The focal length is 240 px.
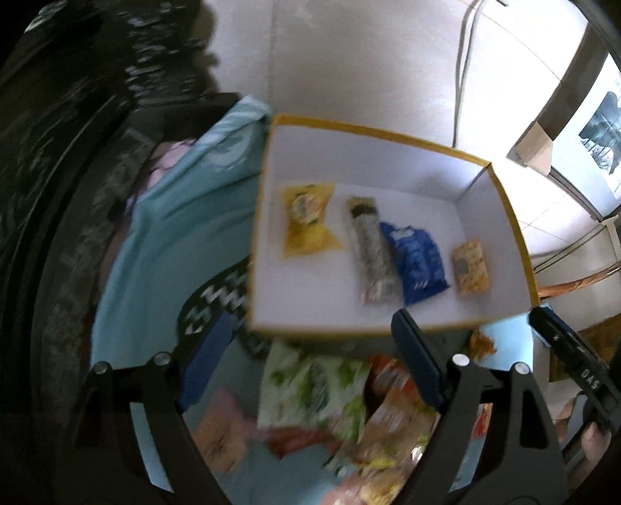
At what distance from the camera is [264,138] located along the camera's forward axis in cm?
31.3

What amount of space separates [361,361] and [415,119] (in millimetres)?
369

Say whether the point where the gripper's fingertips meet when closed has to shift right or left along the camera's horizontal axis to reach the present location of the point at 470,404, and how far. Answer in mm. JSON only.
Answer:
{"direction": "right", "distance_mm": 46}

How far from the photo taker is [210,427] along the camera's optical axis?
17.2cm

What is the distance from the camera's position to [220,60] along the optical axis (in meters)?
0.26

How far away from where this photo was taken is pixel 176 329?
0.24m

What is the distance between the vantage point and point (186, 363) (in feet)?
0.21

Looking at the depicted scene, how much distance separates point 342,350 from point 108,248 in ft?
1.05

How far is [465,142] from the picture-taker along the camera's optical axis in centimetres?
34.3

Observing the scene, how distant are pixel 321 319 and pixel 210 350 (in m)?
0.19

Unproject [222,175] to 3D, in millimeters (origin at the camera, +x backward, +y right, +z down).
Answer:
(-301, -117, -97)

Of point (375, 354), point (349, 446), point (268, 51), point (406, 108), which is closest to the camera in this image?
point (349, 446)

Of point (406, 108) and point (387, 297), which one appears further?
point (406, 108)

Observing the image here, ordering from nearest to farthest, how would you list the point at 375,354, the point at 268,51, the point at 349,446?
1. the point at 349,446
2. the point at 375,354
3. the point at 268,51

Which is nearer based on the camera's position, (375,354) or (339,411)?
(339,411)

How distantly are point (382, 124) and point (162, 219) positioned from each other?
37.8cm

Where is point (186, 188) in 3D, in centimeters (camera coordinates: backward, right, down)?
(-28.9, -16.8, -7.9)

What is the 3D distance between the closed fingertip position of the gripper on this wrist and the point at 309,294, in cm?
14.2

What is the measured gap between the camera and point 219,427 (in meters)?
0.17

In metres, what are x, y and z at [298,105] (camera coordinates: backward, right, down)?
(-0.339, -0.016, -0.229)

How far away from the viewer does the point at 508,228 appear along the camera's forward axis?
0.787ft

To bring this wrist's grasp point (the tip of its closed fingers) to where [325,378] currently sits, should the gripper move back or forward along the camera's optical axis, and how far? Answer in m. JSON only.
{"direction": "forward", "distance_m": 0.069}

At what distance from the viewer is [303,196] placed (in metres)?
0.28

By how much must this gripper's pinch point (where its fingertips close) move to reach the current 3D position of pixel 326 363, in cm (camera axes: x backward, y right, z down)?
(-8.2, 1.8, 7.9)

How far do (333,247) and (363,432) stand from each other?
21.5cm

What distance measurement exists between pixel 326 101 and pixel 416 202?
0.22 m
